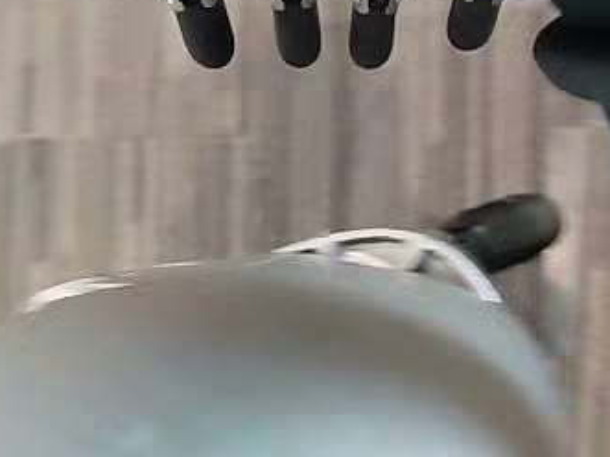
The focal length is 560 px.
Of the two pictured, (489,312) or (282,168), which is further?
(282,168)

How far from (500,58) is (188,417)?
1.644 feet

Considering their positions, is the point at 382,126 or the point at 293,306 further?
the point at 382,126

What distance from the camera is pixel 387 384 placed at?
0.506ft

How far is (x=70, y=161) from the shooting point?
673mm

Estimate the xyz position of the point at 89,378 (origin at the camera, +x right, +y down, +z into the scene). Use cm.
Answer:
(-5.2, 3.6, 14.6)

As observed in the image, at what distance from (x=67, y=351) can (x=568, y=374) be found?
527 mm

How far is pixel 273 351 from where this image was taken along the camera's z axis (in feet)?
0.521

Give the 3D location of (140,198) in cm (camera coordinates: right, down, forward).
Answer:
(-18.6, -3.6, 65.2)

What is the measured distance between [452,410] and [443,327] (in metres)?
0.035

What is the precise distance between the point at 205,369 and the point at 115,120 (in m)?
0.561

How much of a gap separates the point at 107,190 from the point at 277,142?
0.212 m

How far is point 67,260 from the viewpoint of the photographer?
2.256 ft

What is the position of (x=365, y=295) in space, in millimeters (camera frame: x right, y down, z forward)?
(21, 22, 189)

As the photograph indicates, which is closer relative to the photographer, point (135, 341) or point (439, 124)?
point (135, 341)

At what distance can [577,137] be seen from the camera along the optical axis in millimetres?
522

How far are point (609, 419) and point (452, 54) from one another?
0.391m

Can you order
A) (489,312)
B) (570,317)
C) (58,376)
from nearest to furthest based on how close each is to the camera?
(58,376)
(489,312)
(570,317)

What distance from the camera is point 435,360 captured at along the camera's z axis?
168mm

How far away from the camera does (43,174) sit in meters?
0.685

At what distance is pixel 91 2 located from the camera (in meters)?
0.645

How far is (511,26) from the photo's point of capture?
52.5 cm

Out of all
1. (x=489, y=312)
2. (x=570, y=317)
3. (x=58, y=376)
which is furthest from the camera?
(x=570, y=317)
